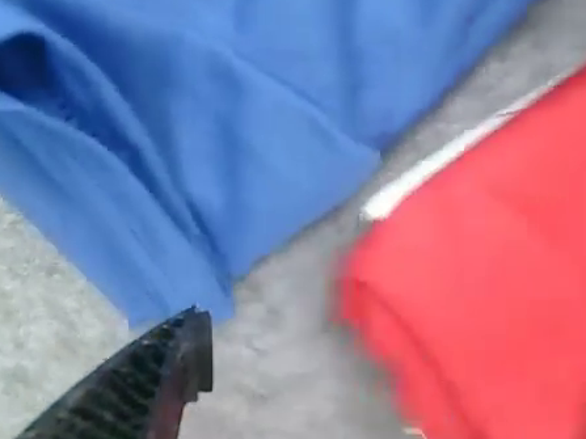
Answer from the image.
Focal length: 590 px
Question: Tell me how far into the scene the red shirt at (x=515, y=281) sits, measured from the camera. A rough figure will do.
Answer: 6 inches

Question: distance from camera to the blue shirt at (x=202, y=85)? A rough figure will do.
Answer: 6 inches

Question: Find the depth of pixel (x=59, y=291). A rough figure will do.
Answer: 7 inches

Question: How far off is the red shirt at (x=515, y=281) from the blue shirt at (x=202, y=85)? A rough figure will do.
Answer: 4 inches

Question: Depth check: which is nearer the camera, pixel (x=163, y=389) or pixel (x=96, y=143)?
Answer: pixel (x=163, y=389)

